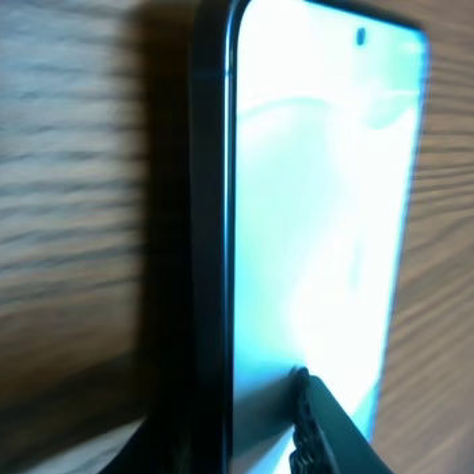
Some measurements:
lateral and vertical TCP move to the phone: 1.4 cm to the right, 6.6 cm up
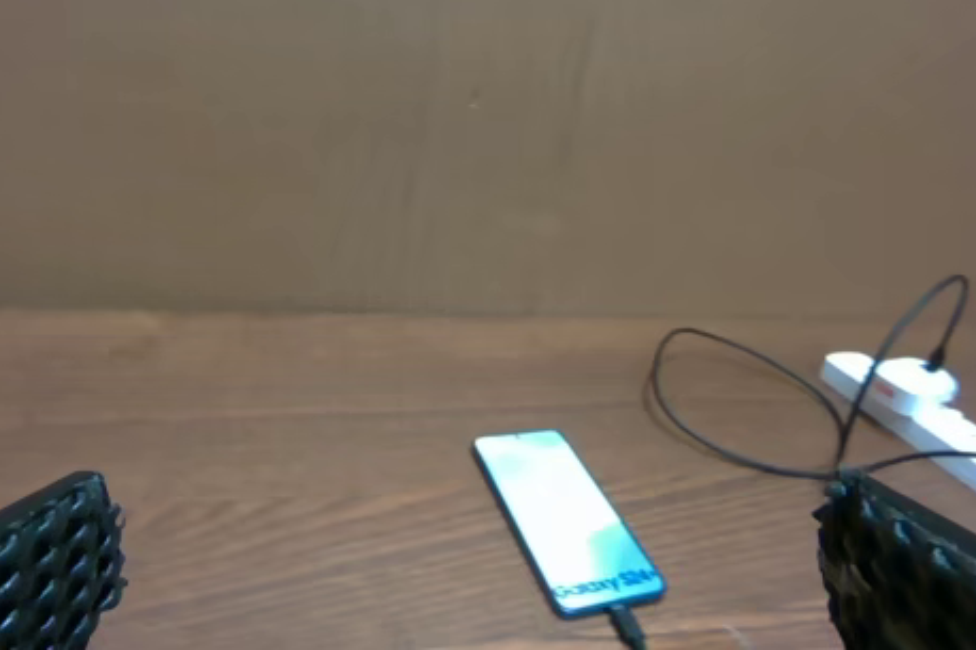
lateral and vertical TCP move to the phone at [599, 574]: 9.1 cm to the right, 28.2 cm down
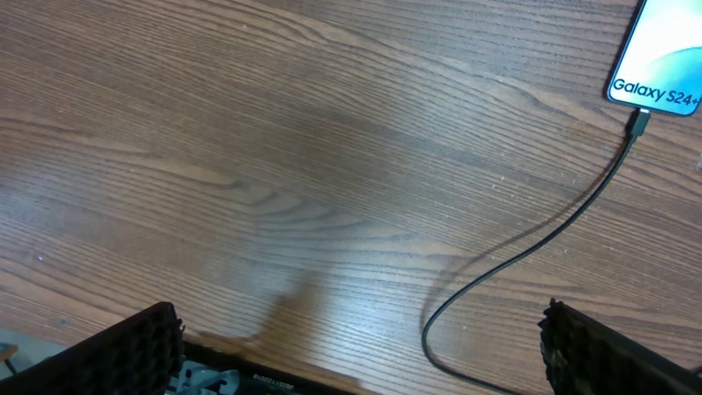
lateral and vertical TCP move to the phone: 25.5 cm to the right, 3.4 cm up
